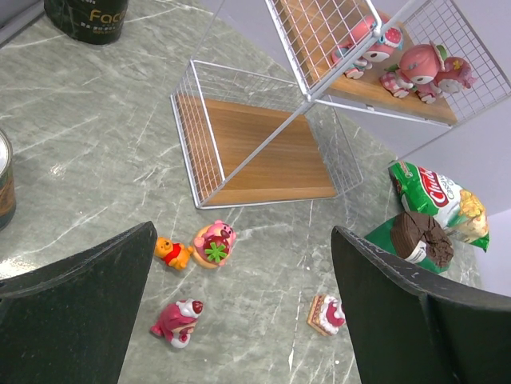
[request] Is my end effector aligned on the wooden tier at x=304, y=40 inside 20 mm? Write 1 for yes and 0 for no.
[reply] 0
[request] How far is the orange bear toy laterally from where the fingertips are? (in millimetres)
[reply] left 91 mm
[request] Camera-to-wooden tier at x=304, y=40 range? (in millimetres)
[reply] ~285 mm
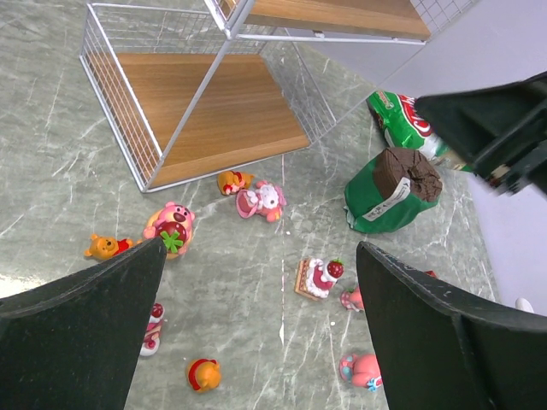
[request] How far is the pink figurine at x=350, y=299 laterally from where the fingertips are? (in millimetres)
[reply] right 116 mm
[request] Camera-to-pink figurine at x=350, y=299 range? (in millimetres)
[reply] ~474 mm
